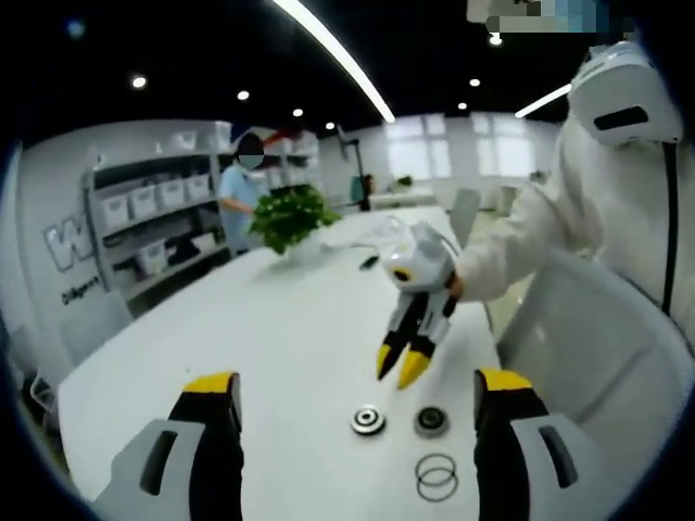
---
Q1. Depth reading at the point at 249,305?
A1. 63.2 centimeters

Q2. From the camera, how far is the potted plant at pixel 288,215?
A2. 79.6 centimeters

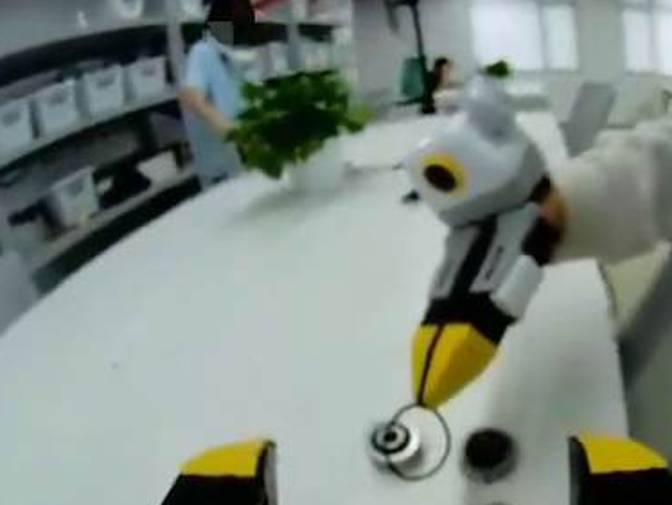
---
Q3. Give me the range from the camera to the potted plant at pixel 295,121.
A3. 82.4 centimeters

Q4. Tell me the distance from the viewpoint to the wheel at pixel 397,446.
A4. 24.7 centimeters

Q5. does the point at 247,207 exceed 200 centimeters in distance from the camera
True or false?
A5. false

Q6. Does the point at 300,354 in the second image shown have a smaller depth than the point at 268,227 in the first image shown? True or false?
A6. true

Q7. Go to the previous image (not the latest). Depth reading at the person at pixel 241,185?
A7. 152.5 centimeters

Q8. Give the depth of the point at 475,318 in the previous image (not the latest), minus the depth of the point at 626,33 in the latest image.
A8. -282.2 centimeters

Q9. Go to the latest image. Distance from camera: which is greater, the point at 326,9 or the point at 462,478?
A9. the point at 326,9

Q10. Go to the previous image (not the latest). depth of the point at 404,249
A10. 27.3 centimeters

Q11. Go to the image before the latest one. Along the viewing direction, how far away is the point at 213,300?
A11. 71.3 centimeters

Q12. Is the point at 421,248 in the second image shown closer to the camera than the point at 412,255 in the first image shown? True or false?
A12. false

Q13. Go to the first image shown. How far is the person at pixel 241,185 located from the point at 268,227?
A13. 100.1 centimeters

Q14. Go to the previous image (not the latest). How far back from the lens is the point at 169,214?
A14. 201.9 centimeters

